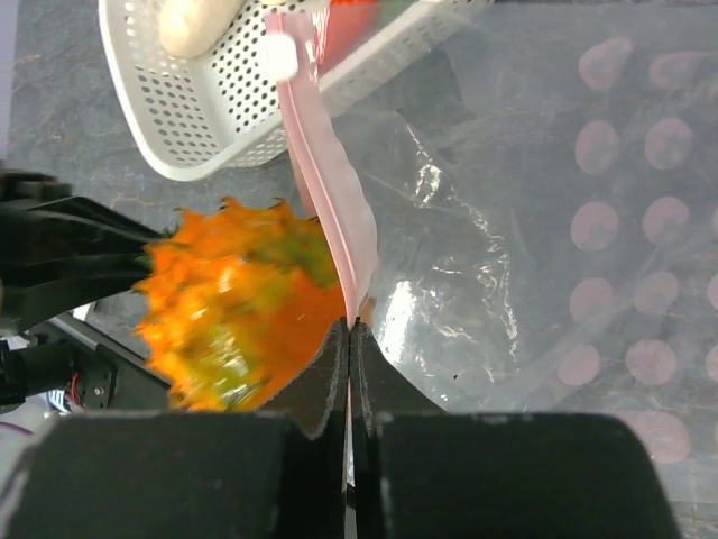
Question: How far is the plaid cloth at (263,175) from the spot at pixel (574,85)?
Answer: The camera can't see the plaid cloth from here.

Question: Where in the image do you see any fruit, and how far from the camera (in mm)?
Answer: (241,303), 155 millimetres

